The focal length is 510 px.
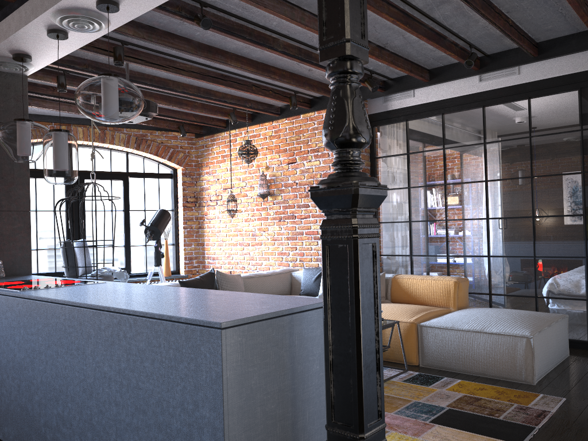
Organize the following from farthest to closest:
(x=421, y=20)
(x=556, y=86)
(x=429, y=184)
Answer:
(x=429, y=184) > (x=556, y=86) > (x=421, y=20)

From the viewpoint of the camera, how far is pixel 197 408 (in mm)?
1690

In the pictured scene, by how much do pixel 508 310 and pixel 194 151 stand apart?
5106 millimetres

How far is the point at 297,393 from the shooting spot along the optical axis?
73.6 inches

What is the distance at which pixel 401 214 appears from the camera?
568cm

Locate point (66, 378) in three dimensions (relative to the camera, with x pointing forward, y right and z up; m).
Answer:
(2.30, -1.03, -0.70)

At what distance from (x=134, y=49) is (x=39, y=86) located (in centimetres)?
155

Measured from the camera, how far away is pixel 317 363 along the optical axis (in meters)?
1.97

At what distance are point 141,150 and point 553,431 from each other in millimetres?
6143

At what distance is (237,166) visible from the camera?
23.4ft

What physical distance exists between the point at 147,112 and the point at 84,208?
318 centimetres

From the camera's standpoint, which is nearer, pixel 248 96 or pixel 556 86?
pixel 556 86

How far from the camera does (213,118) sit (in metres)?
7.03

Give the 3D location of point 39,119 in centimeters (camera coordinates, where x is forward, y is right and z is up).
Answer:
(657, -329, 134)

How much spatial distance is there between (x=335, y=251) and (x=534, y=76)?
398cm

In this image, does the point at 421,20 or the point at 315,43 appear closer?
the point at 421,20

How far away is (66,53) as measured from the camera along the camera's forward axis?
140 inches

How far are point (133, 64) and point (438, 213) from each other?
3335 millimetres

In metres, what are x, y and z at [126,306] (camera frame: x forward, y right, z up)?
(2.03, -0.67, -0.33)

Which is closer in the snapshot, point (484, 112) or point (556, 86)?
point (556, 86)

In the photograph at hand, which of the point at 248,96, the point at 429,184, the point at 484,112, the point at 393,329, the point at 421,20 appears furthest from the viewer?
the point at 248,96

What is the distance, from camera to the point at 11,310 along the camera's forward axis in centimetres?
271

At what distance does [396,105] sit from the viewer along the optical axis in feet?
18.6
